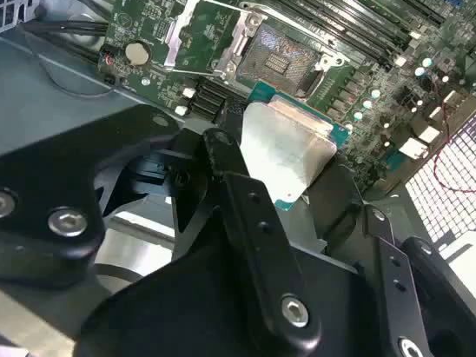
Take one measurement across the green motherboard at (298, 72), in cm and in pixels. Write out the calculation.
True size ≈ 33.0 cm
Opposite edges: (102, 72), (465, 72)
Size in the image = 465 - 102 = 363 px
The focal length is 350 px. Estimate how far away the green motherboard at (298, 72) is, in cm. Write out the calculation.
Distance from the camera = focal length * true size / size in the image = 350 * 33.0 / 363 = 31.8 cm
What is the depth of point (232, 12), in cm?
28.4
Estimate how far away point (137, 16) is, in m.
0.288
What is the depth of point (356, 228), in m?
0.114
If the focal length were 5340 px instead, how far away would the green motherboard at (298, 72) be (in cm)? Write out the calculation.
Distance from the camera = focal length * true size / size in the image = 5340 * 33.0 / 363 = 485.5 cm
